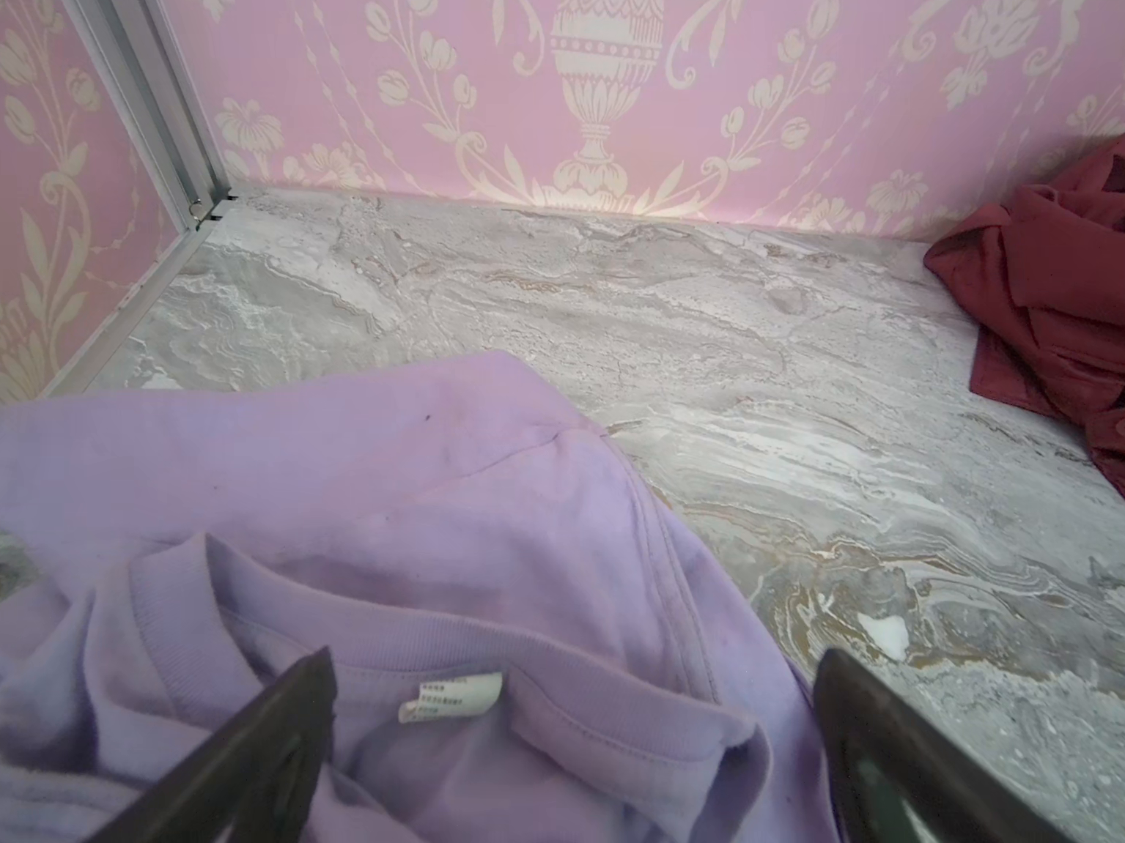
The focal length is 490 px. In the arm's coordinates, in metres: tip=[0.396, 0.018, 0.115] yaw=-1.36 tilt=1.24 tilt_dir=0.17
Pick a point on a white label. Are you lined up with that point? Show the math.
White label: pixel (454, 696)
Spot straight below the gripper: (544, 755)
Offset right in the image ≈ -0.027 m
Offset up in the image ≈ 0.012 m
Image right, in the arm's axes = (cos(yaw), sin(yaw)) = (cos(-1.36), sin(-1.36)) = (0.209, -0.978)
Image up, in the arm's axes = (-sin(yaw), cos(yaw)) = (0.978, 0.209)
Move = offset right · image right + offset up · image up = -0.027 · (0.209, -0.978) + 0.012 · (0.978, 0.209) = (0.006, 0.029) m
Target = tip + move = (0.396, 0.018) + (0.006, 0.029) = (0.402, 0.047) m
Distance to move = √(0.006² + 0.029²) = 0.030 m
Lined up (within 0.02 m)? 0.030 ≥ 0.02, so no
